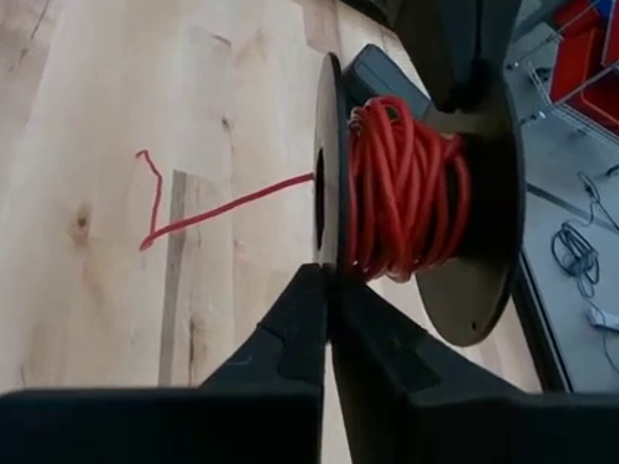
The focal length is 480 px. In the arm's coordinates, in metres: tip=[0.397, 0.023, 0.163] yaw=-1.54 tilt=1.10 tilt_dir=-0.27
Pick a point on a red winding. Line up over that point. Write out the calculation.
Red winding: pixel (407, 192)
Where the gripper would land: (329, 287)
Gap right in the picture ≈ 0.003 m
Gap up in the picture ≈ 0.012 m
Picture right, in the arm's axes = (cos(yaw), sin(yaw)) = (cos(-1.54), sin(-1.54)) = (0.031, -1.000)
Picture up, in the arm's axes = (-sin(yaw), cos(yaw)) = (1.000, 0.031)
Move = gap right * picture right + gap up * picture up = 0.003 * (0.031, -1.000) + 0.012 * (1.000, 0.031) = (0.012, -0.003) m
Target = tip + move = (0.397, 0.023) + (0.012, -0.003) = (0.409, 0.020) m
Length of the move = sqrt(0.012^2 + (-0.003)^2) = 0.012 m
Lined up before moving (within 0.02 m)? 0.012 < 0.02, so yes
